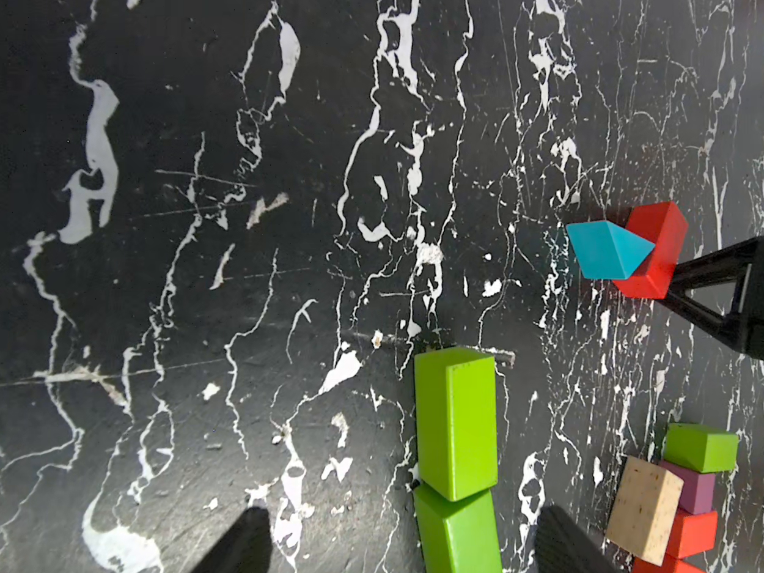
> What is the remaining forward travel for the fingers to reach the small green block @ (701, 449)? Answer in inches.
6.8
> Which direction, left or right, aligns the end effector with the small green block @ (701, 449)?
right
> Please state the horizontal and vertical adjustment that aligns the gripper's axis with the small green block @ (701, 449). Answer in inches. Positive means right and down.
9.1, 6.0
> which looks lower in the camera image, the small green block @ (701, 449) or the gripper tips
the gripper tips
